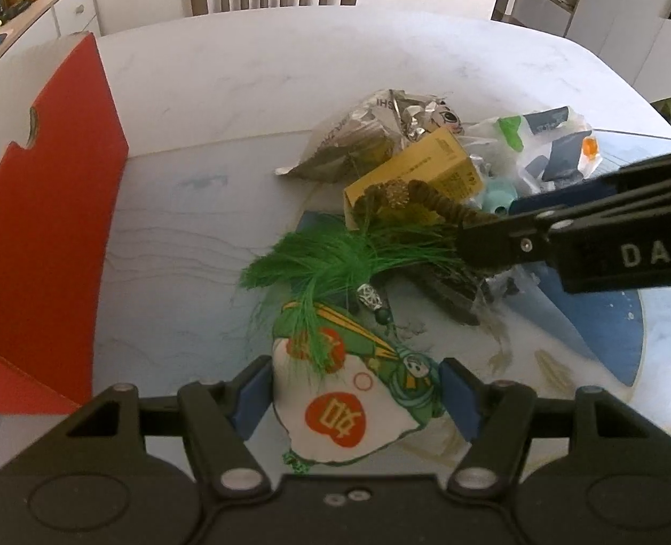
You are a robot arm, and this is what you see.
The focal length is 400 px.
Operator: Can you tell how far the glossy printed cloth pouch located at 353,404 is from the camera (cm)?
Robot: 12.9 centimeters
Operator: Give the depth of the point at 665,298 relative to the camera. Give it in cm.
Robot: 22.4 centimeters
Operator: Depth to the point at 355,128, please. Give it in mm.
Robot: 213 millimeters
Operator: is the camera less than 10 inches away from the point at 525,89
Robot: No
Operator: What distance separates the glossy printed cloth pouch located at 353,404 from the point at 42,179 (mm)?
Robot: 171 millimeters
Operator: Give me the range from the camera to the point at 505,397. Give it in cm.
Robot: 8.9 centimeters
